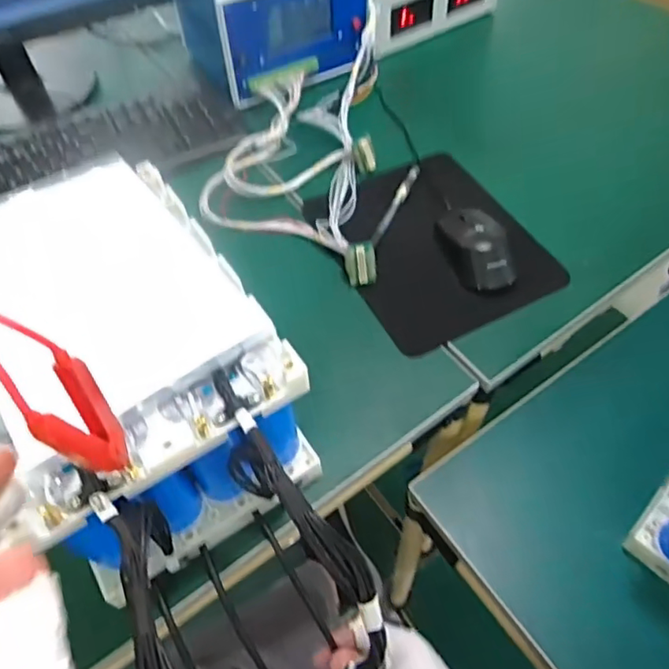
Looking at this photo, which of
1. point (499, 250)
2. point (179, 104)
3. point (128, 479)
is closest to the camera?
point (128, 479)

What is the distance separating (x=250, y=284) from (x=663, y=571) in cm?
45.8

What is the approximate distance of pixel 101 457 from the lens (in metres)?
0.268

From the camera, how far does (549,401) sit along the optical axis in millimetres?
669

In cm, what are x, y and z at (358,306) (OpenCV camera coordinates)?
(2.4, -2.9, 56.3)

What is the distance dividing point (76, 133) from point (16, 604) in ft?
2.048

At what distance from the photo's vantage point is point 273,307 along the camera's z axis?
0.588 metres

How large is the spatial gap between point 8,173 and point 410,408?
0.518 m

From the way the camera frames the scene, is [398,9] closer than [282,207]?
No

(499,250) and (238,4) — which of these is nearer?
(499,250)

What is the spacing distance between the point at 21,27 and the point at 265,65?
0.301 meters

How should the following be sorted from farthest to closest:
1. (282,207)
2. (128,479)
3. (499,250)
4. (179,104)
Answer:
1. (179,104)
2. (282,207)
3. (499,250)
4. (128,479)

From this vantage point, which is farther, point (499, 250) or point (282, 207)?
point (282, 207)

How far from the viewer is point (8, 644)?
194 mm

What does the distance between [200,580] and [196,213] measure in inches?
14.83

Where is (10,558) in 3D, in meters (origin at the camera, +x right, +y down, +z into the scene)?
(-0.112, 0.077, 0.201)

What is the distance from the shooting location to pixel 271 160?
0.684m

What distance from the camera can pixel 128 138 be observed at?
0.684 meters

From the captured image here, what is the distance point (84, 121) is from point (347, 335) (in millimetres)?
432

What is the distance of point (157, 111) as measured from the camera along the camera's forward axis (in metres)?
0.713

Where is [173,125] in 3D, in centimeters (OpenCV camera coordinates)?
(-19.6, -25.6, 69.7)

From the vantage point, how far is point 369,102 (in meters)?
0.763

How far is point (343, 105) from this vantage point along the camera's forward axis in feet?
2.305
